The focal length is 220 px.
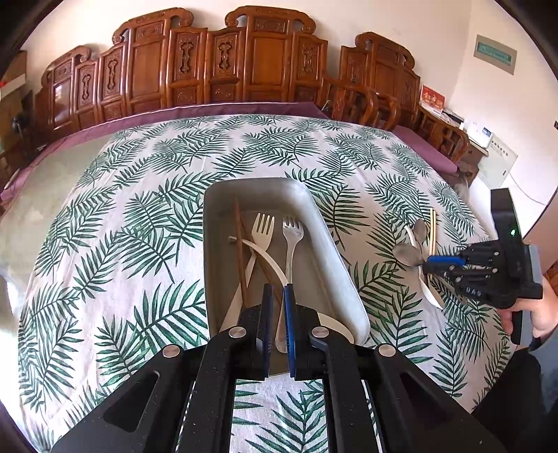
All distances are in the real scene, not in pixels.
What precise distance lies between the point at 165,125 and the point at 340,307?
0.61 meters

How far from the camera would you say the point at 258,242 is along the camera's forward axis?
0.825 ft

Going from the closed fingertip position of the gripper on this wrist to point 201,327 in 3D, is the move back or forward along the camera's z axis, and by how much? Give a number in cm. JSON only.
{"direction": "forward", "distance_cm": 5.3}

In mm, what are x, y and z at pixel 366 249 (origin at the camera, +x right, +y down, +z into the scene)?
(118, 17, 274)

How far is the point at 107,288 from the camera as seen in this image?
187 millimetres

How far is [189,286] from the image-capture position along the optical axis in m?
0.21

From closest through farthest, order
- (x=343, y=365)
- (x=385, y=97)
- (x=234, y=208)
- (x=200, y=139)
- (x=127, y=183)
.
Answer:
(x=343, y=365) < (x=234, y=208) < (x=127, y=183) < (x=200, y=139) < (x=385, y=97)

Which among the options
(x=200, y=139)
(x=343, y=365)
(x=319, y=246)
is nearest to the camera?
(x=343, y=365)

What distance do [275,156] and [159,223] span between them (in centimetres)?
25.5

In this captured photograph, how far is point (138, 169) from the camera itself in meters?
0.34

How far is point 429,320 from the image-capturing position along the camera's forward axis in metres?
0.21

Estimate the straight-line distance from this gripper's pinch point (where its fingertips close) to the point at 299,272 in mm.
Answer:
109

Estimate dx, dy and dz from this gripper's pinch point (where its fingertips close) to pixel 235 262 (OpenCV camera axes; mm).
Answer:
(-48, -7, 105)

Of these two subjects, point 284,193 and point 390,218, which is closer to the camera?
point 284,193

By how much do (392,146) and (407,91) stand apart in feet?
3.68

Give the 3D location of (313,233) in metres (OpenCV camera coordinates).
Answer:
(0.040, -0.004, 0.245)

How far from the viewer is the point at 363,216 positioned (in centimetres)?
31.9

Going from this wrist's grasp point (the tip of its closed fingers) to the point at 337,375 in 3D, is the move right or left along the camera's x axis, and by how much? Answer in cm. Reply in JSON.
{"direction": "right", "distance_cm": 1.9}

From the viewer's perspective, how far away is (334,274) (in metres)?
0.20

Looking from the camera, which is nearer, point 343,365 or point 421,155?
point 343,365

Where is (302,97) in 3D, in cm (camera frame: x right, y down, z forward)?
(14.3, -84.0, 108.5)

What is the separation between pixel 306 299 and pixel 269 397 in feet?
0.35

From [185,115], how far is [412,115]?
155.7 centimetres

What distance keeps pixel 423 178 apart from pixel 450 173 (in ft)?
2.63

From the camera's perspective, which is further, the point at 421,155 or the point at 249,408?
the point at 421,155

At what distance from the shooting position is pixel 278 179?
0.26 metres

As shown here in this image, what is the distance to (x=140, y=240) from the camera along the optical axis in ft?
0.78
